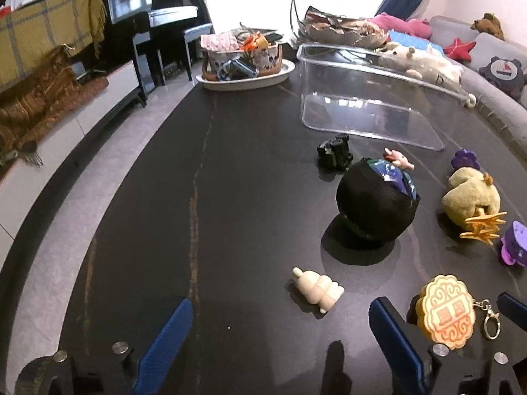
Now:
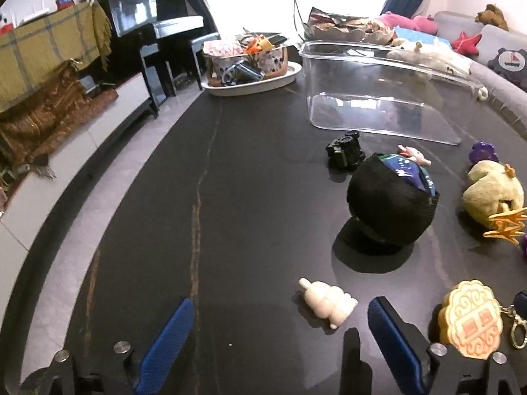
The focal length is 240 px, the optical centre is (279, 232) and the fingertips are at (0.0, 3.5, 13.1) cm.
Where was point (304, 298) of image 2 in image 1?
[296, 286]
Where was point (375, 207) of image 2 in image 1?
[362, 208]
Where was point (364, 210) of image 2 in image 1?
[352, 209]
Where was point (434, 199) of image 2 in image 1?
[415, 202]
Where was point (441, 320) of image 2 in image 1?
[418, 308]
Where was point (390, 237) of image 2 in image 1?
[374, 234]
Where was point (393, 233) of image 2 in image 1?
[377, 231]
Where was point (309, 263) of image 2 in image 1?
[301, 255]
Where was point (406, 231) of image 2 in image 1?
[389, 229]
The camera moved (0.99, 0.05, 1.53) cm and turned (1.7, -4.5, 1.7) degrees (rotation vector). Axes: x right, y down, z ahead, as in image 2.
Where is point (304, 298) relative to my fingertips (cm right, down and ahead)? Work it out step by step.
In image 1: (296, 286)
Lens distortion: small
Without the rotation = (296, 286) rotated by (-1.7, 4.5, -1.7) degrees = (317, 293)
Parallax in x = 317 - 304 = 13 px
Pixels from centre = 317 - 279 = 38 px
Depth = (focal length * move right - pixels from centre * move ahead) / parallax = (240 * 0.99 - 38 * 1.53) / 13 = (237.6 - 58.14) / 13 = 179.46 / 13 = 13.8 cm
Right of the camera = (x - centre x) * depth / focal length = (304 - 279) * 13.8 / 240 = 1.4 cm
Down from the camera = (y - centre y) * depth / focal length = (298 - 232) * 13.8 / 240 = 3.8 cm
From the fingertips = (right, down, depth) - fingertips = (1.4, 3.8, 13.8) - (0.0, 3.5, 13.1) = (1.4, 0.3, 0.7) cm
Between the fingers? maybe
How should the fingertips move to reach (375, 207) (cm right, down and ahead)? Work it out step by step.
In image 1: (362, 208)
Lens distortion: small
Without the rotation = (362, 208) rotated by (-1.7, 4.5, -1.7) degrees = (383, 212)
Parallax in x = 383 - 375 = 8 px, too small to triangulate
Depth: about 12.9 cm
Right of the camera: about 5.5 cm
Down from the camera: about -1.5 cm
From the fingertips = (right, down, depth) - fingertips = (5.5, -1.5, 12.9) - (0.0, 3.5, 13.1) = (5.5, -5.0, -0.2) cm
Between the fingers? no
